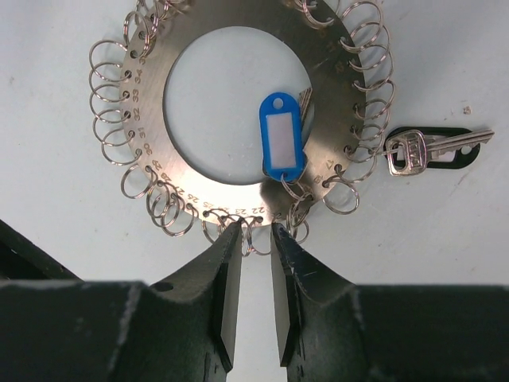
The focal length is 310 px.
Q1. How much is the width of the blue key tag at (280,111) (cm)? No need to be exact. Write numbers in words.
A1. two centimetres

Q2. How long is the blue key tag at (280,111), measured along its longest visible side (cm)? No need to be exact. Write numbers in words.
A2. five centimetres

Q3. Based on this photo, what's the distance between the blue key tag at (280,111) and the small silver key at (419,151) (cm)? No need to be exact. Write numbers in words.
A3. eight centimetres

